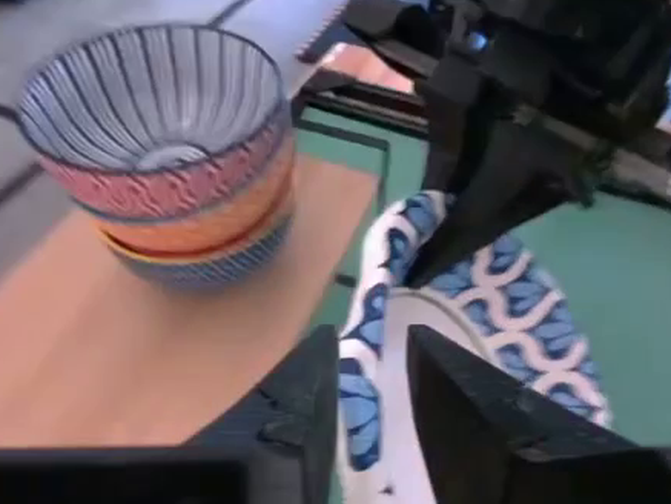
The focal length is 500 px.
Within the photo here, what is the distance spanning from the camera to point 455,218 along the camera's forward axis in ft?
0.64

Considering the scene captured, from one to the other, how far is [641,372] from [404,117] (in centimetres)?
41.8

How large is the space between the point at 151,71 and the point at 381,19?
0.411ft

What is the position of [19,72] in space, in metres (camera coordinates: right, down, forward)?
(-1.396, -0.789, 2.161)

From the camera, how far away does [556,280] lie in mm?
519

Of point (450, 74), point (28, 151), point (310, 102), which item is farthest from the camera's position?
point (28, 151)

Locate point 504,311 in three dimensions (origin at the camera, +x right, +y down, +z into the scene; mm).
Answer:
(76, 27, 224)

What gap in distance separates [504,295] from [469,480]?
164 millimetres

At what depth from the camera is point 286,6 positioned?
2.70m

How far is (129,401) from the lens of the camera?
0.27m

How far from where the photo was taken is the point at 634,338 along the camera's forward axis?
0.47m

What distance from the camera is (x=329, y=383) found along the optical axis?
0.08 m

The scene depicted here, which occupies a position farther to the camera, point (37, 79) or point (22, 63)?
point (22, 63)

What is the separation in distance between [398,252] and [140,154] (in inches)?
6.11

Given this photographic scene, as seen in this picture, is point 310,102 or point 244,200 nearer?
point 244,200

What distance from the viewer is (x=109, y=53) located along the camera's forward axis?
0.25 m

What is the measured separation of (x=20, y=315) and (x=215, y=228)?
15.7cm

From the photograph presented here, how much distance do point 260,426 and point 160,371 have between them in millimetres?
244

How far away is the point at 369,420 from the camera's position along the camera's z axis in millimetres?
134

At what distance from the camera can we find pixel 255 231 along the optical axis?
272 mm

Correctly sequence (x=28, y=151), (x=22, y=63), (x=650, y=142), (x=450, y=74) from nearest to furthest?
(x=650, y=142), (x=450, y=74), (x=28, y=151), (x=22, y=63)

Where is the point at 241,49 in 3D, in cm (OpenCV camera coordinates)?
(-5.0, -10.7, 26.3)

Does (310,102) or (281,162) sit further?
(310,102)
